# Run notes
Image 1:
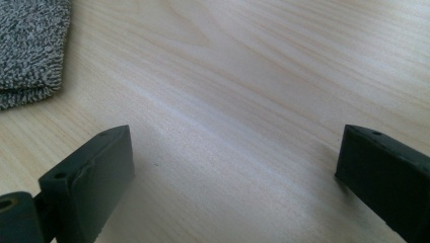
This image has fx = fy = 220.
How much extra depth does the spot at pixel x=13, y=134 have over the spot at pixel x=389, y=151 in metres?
0.045 m

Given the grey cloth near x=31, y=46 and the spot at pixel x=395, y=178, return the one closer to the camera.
The spot at pixel x=395, y=178

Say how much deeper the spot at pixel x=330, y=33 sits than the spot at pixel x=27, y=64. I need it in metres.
0.024 m

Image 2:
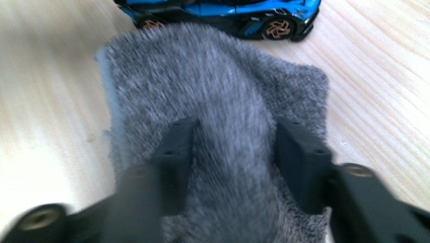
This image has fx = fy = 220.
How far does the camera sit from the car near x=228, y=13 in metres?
0.149 m

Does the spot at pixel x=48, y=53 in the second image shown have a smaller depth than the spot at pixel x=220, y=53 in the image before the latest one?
No

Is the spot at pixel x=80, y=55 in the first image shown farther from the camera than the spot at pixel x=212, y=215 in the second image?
Yes

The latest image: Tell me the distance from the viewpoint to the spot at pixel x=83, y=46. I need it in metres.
0.177 m

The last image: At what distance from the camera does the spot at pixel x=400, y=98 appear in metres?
0.145 m

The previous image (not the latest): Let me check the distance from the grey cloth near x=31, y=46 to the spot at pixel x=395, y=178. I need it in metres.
0.176 m

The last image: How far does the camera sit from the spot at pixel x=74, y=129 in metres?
0.152 m

